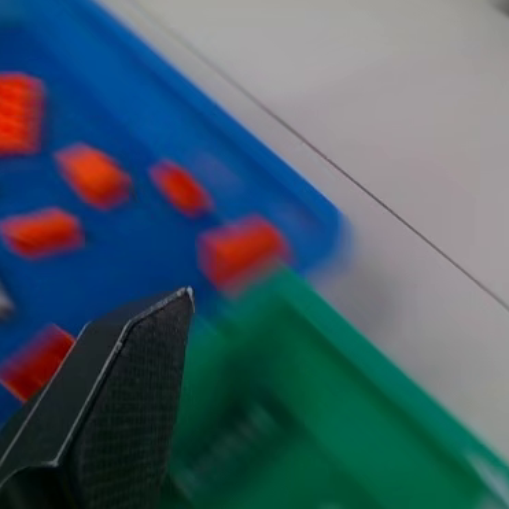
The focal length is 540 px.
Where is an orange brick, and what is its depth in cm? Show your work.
Position in the image: (92, 173)
Opposite edges: (76, 190), (111, 158)
Span in the image = sqrt((111 - 76)^2 + (190 - 158)^2) = 47 px
Actual span ≈ 2.7 cm
Depth = focal length * actual span / span in the image = 540 * 2.7 / 47 = 31.0 cm
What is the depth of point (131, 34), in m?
0.308
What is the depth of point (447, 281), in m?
0.303
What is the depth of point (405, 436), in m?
0.184
